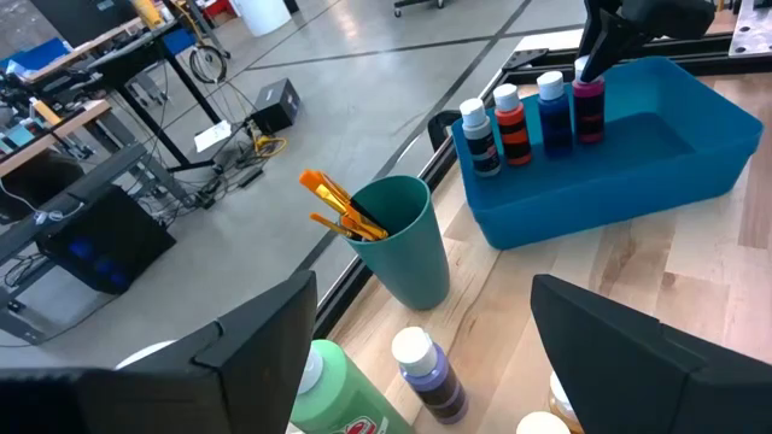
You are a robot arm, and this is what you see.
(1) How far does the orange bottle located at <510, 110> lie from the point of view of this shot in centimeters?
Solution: ~45.5 cm
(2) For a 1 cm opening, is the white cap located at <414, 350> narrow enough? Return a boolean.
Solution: false
